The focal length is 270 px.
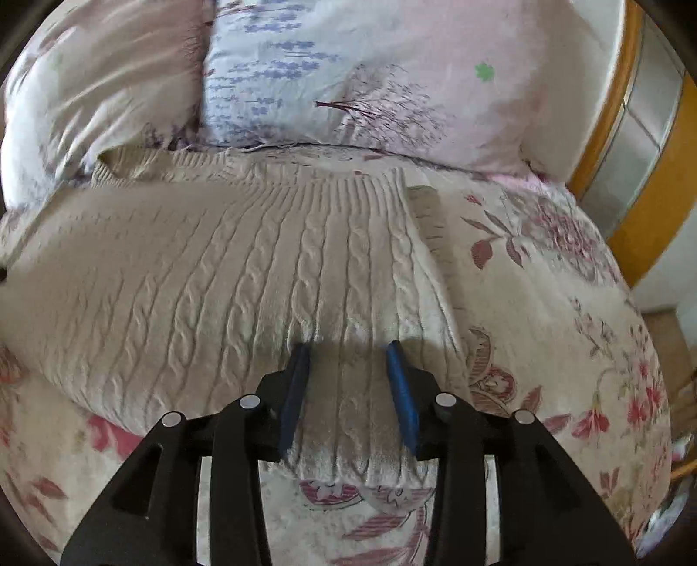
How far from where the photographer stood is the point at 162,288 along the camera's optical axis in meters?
0.114

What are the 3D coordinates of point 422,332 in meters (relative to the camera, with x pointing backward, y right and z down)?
(-0.116, 0.033, 0.021)

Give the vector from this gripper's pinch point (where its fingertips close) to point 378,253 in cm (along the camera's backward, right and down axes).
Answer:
(-1.6, 1.6, -5.4)

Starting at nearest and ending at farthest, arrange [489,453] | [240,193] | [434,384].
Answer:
[489,453]
[434,384]
[240,193]

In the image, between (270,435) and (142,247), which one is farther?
(142,247)

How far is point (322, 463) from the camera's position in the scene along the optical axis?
83 mm

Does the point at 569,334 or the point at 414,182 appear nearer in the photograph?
the point at 569,334

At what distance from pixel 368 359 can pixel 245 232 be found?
3.96 inches

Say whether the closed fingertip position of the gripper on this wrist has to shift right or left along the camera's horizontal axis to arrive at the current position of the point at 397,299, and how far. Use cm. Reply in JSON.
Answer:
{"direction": "right", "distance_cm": 2.2}

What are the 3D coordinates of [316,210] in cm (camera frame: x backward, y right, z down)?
(-16.7, -2.0, -4.8)

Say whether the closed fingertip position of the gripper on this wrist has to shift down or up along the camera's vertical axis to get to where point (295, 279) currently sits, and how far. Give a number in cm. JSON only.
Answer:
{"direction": "up", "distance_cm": 3.9}

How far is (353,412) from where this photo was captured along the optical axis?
3.78 inches

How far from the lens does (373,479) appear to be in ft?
0.267

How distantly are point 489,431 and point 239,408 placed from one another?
0.075m

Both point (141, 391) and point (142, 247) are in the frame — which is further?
point (142, 247)

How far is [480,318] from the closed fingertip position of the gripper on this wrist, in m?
0.086

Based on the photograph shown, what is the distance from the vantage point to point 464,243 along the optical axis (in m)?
0.195

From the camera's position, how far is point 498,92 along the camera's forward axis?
18.6 cm

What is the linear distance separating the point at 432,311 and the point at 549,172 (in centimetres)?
43.6

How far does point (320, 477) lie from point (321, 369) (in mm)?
45

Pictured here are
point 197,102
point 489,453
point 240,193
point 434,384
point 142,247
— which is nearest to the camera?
point 489,453

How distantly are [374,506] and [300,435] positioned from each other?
0.159 ft

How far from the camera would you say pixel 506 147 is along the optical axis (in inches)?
9.69

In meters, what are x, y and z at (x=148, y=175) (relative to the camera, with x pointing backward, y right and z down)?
(-0.204, -0.207, -0.114)

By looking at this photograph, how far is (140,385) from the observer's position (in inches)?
3.41

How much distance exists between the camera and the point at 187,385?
3.63 inches

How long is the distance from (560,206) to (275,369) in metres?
0.401
